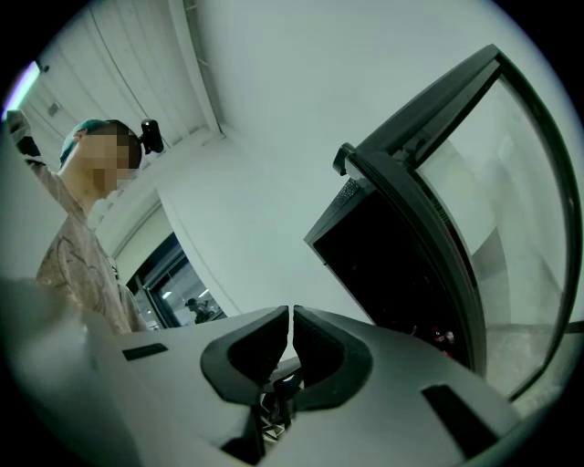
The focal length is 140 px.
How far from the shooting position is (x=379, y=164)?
0.077 m

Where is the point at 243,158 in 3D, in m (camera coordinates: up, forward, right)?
(0.788, 1.291, -0.516)

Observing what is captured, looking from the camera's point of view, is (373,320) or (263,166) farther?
(263,166)

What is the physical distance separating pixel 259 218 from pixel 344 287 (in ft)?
2.891

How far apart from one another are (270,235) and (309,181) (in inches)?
20.12

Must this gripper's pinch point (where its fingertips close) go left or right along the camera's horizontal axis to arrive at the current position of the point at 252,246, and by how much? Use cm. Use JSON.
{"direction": "left", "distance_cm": 30.9}

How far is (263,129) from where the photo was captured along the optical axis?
3.120 feet

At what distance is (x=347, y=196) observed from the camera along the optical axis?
19.6 centimetres

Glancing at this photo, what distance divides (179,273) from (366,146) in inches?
69.89

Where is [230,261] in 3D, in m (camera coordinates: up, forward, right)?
(-0.216, 1.009, -0.484)

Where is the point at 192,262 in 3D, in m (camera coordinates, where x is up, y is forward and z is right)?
(-0.235, 0.973, -0.823)

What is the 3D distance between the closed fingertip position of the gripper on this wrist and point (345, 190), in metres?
0.167

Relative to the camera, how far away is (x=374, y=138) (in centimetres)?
7.8

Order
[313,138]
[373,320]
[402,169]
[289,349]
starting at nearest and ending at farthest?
[402,169] → [373,320] → [313,138] → [289,349]

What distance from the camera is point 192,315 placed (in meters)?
1.160

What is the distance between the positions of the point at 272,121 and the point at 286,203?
0.654 meters

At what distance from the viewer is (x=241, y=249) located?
1041mm

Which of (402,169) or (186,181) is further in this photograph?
(186,181)

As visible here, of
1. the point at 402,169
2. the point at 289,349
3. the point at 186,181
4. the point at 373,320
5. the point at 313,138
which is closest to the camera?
the point at 402,169

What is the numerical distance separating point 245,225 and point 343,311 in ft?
3.461

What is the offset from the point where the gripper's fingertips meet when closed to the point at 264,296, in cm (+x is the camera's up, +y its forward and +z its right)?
(-41.9, 85.6, -20.5)

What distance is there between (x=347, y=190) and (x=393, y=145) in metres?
0.114

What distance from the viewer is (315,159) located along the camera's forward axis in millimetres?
810

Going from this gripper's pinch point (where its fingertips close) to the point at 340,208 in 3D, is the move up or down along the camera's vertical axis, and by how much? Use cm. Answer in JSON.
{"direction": "up", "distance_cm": 9.6}

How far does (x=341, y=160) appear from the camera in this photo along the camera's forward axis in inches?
4.91

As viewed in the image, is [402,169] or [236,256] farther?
[236,256]

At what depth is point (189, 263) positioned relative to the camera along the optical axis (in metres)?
1.251
